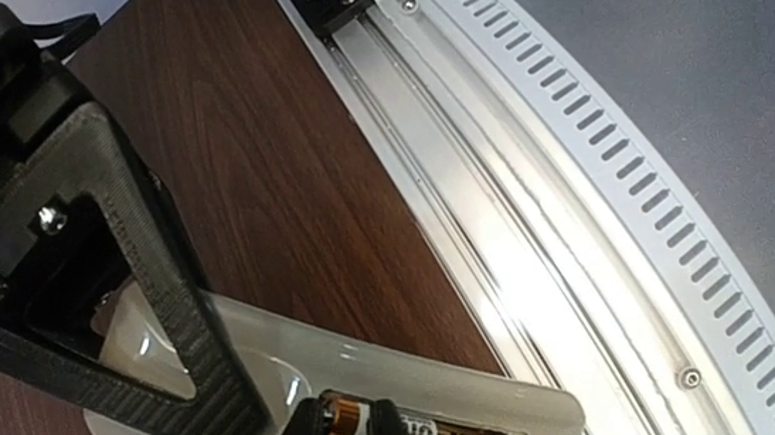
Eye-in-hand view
> Can you see a metal rail? Return a boolean.
true
